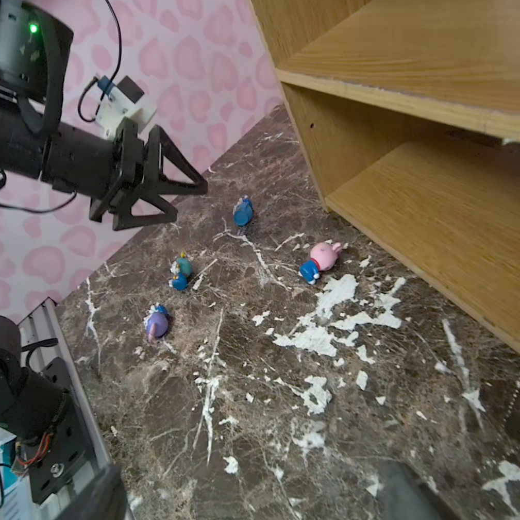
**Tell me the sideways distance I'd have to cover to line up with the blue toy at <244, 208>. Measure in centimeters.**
1.7 cm left

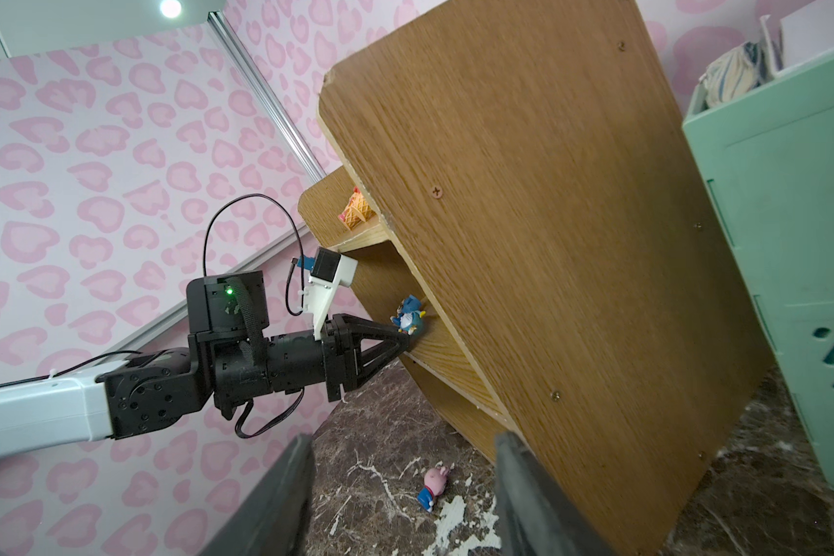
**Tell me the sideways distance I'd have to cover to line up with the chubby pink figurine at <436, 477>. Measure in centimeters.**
4.2 cm right

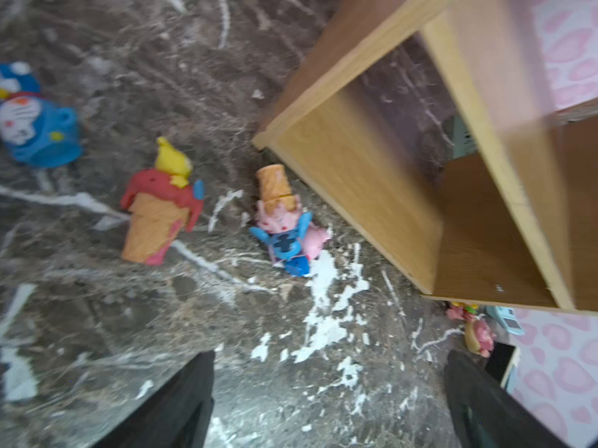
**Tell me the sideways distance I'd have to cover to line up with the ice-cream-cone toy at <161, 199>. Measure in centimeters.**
10.3 cm left

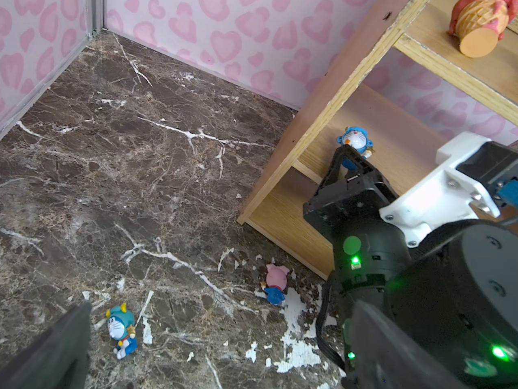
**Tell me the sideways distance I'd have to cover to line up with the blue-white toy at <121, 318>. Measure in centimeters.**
11.2 cm left

